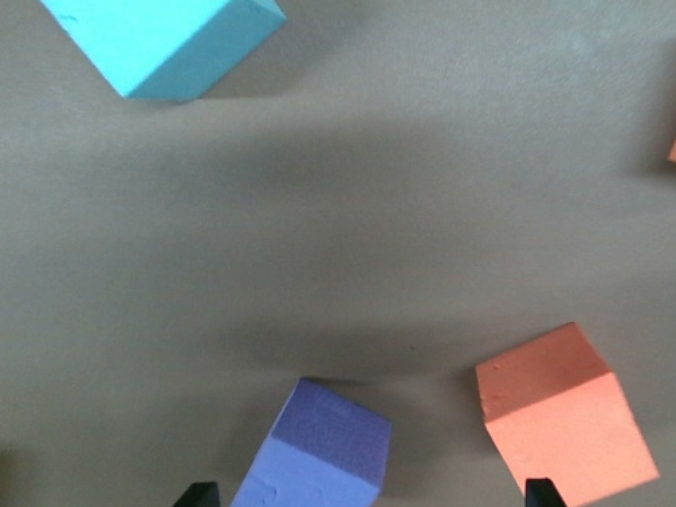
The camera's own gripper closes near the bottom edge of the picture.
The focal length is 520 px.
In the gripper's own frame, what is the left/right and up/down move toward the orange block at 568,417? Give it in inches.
3.2 in to the right / 0.0 in up
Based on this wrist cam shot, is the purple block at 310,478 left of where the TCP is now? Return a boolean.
True
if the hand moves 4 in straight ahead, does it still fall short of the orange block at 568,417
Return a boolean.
False
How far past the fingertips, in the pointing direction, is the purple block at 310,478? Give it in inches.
3.1 in
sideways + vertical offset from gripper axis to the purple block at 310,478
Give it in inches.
1.4 in to the left / 1.4 in down
